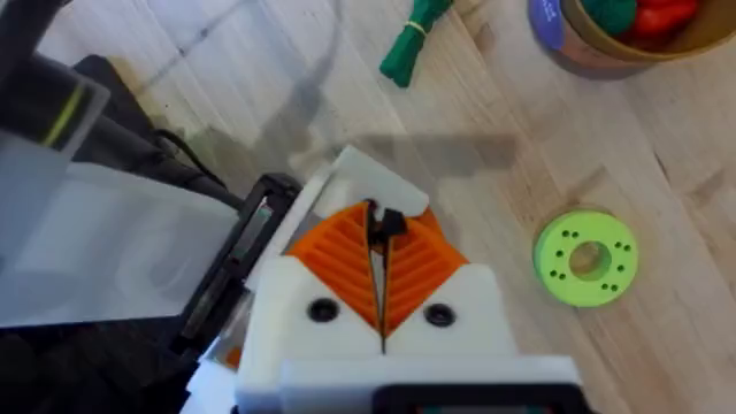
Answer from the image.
Q1. How wide does the hand have to open to take the green disc @ (587, 288)? Report lengths in cm.
A1. 9.1

Q2. Between the bucket and the green disc @ (587, 288), what's closest to the camera?
A2. bucket

